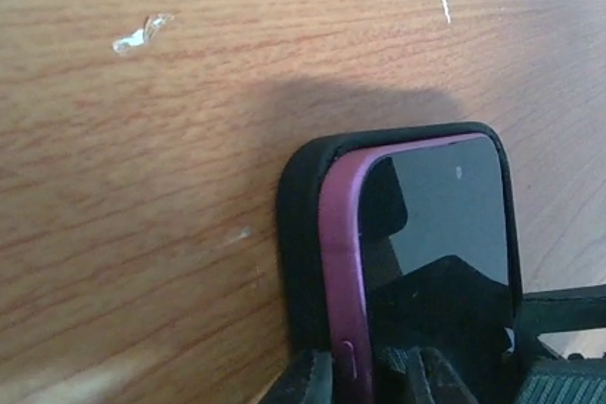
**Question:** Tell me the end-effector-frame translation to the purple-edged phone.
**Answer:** 0.3in right, 0.9in up and 0.8in forward

